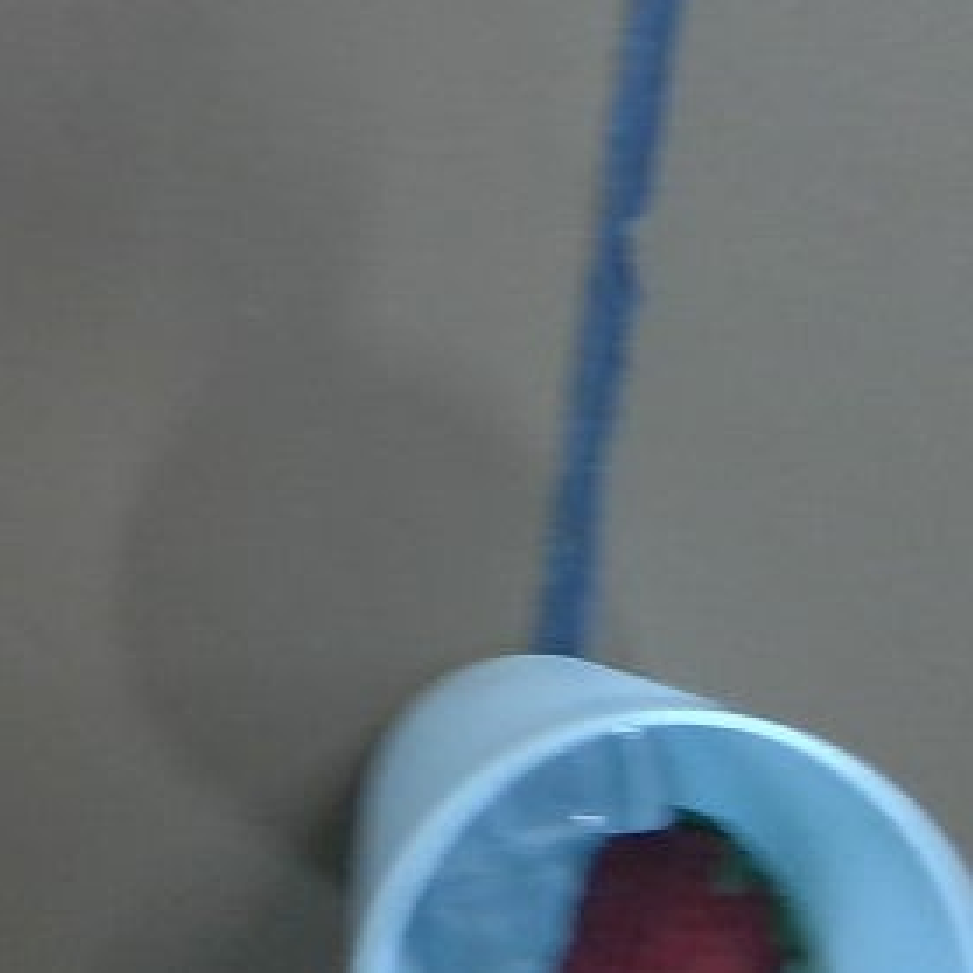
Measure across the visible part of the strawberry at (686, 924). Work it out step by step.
Real span ≈ 3.3 cm
Opposite edges: (575, 924), (792, 924)
Span in pixels = 792 - 575 = 217 px
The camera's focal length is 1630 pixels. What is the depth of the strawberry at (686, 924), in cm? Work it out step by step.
Distance from the camera = focal length * real span / span in pixels = 1630 * 3.3 / 217 = 24.8 cm
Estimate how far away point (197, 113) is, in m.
0.272
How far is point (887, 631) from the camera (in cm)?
27.8
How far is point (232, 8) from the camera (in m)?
0.272
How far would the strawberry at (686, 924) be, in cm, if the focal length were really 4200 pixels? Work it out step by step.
Distance from the camera = focal length * real span / span in pixels = 4200 * 3.3 / 217 = 63.9 cm
